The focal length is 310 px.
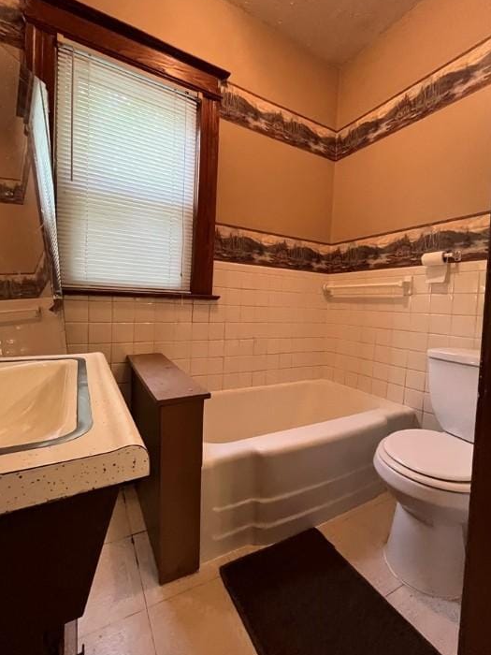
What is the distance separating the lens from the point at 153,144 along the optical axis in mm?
1716

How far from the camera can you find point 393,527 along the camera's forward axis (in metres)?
1.35

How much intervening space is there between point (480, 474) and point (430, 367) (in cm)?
136

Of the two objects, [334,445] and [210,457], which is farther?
[334,445]

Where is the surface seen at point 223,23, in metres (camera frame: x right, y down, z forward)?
(-0.13, -1.85, 1.79)

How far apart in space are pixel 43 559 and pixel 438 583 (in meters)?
1.41

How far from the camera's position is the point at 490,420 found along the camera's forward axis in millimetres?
366

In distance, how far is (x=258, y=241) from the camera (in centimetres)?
209

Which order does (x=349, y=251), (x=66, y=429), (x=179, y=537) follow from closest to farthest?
(x=66, y=429), (x=179, y=537), (x=349, y=251)

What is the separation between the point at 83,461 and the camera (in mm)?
404

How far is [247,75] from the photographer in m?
1.91

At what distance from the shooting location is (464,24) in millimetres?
1592

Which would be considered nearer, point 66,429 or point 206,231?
point 66,429

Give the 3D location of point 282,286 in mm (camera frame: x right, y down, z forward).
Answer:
(270, -302, 2227)

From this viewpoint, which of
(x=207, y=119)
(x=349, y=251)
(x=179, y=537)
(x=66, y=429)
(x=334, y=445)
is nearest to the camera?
(x=66, y=429)

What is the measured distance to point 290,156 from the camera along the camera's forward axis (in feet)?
7.01

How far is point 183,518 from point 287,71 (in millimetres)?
2677

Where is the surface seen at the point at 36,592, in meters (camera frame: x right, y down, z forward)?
(-0.31, 0.39, 0.46)

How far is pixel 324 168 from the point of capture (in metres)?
2.29

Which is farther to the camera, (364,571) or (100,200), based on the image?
(100,200)

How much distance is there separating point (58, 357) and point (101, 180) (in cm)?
113

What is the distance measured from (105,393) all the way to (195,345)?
4.24 feet

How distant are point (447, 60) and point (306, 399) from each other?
87.1 inches
